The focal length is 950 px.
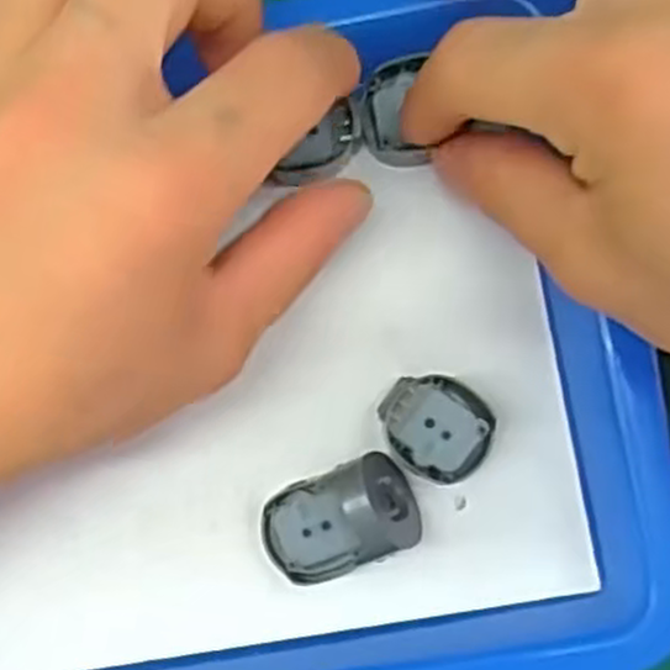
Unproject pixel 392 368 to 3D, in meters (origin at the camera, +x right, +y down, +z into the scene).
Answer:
(0.015, 0.009, 0.252)

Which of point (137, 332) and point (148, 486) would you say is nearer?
point (137, 332)

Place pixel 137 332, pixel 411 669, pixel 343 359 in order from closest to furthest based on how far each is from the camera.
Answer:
pixel 137 332
pixel 411 669
pixel 343 359

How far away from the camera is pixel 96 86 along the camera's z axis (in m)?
0.172

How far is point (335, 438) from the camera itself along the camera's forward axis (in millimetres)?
249

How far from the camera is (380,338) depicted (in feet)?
0.828

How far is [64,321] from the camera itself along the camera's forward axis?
0.587 feet

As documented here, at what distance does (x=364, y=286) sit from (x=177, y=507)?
7.7 centimetres

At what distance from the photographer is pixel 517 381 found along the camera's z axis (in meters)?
0.252

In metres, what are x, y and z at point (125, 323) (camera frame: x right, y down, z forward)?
(-0.041, -0.002, 0.184)

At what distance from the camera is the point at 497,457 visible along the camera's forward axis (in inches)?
9.90

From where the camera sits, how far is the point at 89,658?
0.247m

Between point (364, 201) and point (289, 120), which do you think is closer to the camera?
point (289, 120)

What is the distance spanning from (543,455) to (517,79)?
0.103 metres

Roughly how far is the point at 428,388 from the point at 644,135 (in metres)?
0.091

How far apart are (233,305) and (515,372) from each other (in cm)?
8.5

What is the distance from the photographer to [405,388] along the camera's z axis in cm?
24.5

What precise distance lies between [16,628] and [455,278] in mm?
150

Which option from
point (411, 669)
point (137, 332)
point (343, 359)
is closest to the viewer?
point (137, 332)

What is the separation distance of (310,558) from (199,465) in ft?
0.125

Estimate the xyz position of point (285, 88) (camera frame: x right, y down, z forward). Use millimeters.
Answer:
(-10, -48, 188)

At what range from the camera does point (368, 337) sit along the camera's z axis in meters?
0.252

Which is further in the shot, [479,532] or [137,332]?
[479,532]
